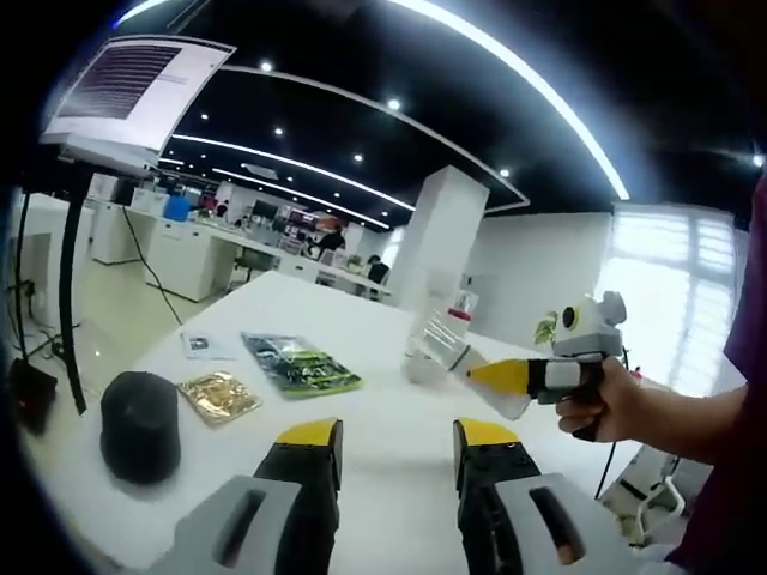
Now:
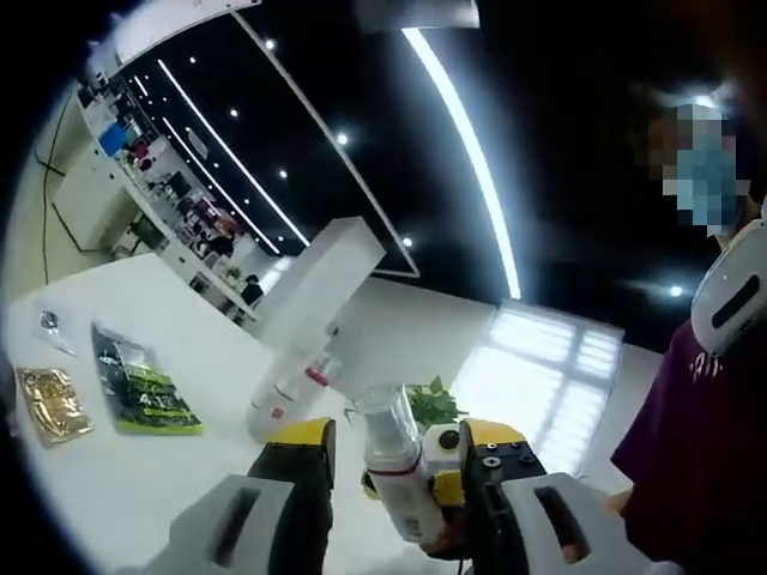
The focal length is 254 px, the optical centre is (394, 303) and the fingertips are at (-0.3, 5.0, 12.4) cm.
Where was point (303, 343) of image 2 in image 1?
[438, 285]
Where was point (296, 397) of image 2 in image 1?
[444, 335]
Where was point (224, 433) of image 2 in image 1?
[383, 382]
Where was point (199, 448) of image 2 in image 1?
[363, 398]
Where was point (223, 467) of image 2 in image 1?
[385, 408]
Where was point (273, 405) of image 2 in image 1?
[425, 348]
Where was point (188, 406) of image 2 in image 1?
[347, 369]
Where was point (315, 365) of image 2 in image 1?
[456, 305]
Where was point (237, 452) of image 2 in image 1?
[397, 395]
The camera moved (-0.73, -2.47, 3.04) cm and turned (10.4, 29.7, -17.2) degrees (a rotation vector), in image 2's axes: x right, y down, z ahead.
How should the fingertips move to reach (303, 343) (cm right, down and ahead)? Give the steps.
Match in image 1: (438, 285)
Lens distortion: too large to triangulate
Depth by eye ~ 34.9 cm
Right of the camera ~ -13.2 cm
Down from the camera ~ 5.8 cm
Offset = (right, down, depth) - fingertips = (-13.2, 5.8, 34.9) - (-0.3, 5.0, 12.4) = (-12.9, 0.8, 22.5) cm
If I closed now, would that point be between the fingertips? no
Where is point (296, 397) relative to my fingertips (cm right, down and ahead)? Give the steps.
Match in image 1: (444, 335)
Lens distortion: too large to triangulate
Depth by eye ~ 31.2 cm
Right of the camera ~ -13.4 cm
Down from the camera ~ 12.8 cm
Offset = (right, down, depth) - fingertips = (-13.4, 12.8, 31.2) - (-0.3, 5.0, 12.4) = (-13.1, 7.8, 18.8) cm
If I closed now, would that point be between the fingertips? no
